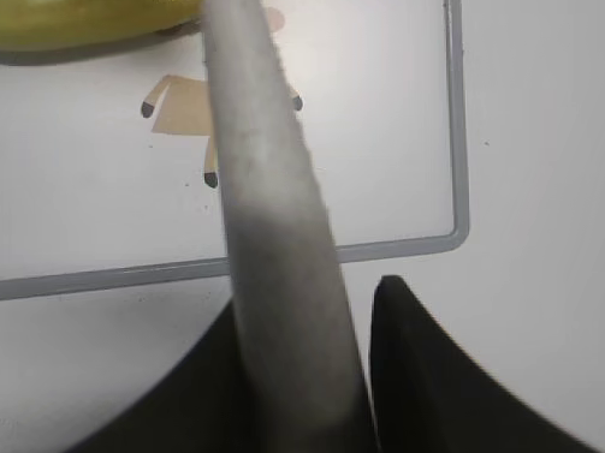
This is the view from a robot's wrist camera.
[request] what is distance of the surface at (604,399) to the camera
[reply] 0.302 m
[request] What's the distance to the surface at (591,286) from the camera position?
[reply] 0.293 m
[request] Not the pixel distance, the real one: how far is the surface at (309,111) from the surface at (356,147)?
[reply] 0.027 m
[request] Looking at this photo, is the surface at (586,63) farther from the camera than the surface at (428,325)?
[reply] Yes
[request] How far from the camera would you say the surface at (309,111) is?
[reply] 0.260 m
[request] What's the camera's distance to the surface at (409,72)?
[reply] 0.264 m
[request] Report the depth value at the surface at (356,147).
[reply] 0.265 m
